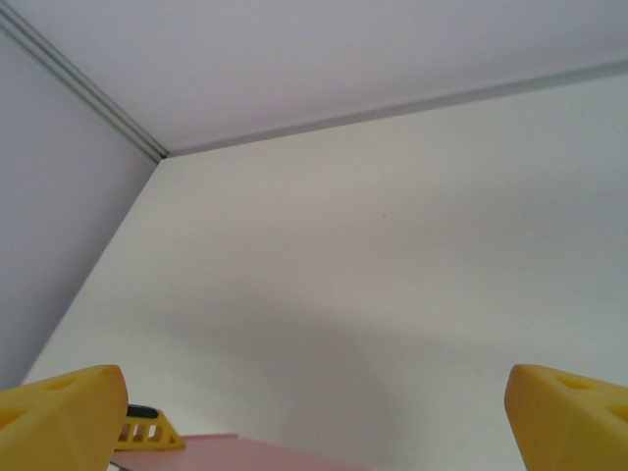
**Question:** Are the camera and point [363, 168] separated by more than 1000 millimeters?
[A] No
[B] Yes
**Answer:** A

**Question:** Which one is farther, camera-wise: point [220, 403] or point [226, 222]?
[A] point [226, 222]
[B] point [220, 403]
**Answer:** A

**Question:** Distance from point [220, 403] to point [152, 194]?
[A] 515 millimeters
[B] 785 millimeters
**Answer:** A

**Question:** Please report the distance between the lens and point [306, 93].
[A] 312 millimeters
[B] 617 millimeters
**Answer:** B

